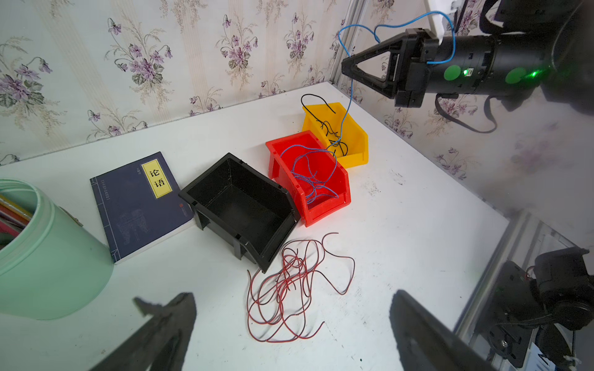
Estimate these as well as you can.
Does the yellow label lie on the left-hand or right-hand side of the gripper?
left

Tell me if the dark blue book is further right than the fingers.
no

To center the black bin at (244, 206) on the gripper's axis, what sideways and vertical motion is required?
10.0 cm to the left, 14.6 cm down

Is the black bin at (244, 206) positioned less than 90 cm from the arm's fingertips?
yes

